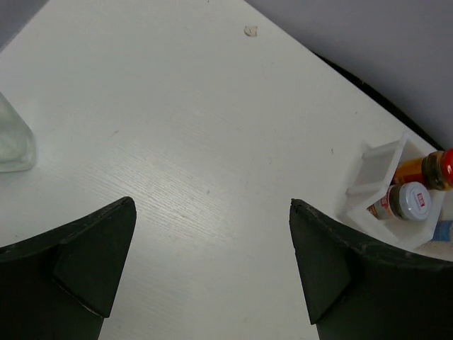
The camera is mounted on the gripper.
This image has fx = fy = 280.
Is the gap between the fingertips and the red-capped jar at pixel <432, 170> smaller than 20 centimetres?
Nope.
